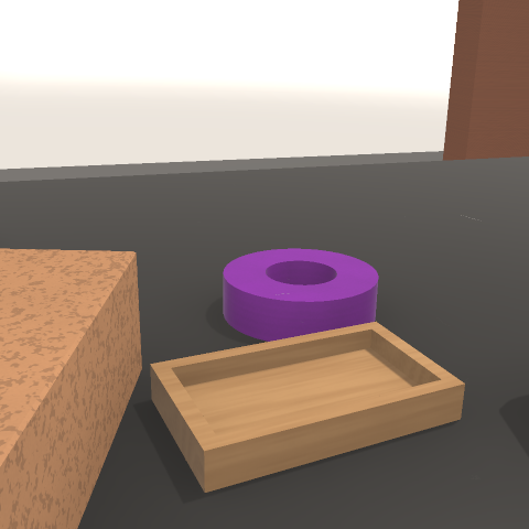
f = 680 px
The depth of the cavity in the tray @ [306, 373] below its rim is 8 millimetres.
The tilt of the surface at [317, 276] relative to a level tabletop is 90 degrees.
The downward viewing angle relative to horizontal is 19 degrees.
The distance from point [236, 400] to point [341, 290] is 79 millimetres.
